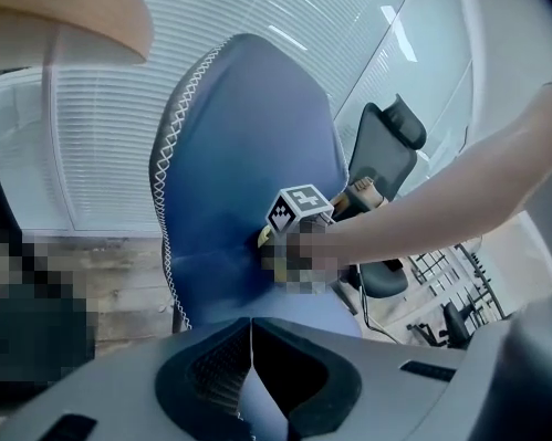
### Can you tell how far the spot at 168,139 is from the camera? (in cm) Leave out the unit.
11.3

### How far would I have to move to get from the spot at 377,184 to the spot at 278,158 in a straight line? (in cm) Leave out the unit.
76.2

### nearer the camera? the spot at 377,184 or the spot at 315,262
spot at 315,262

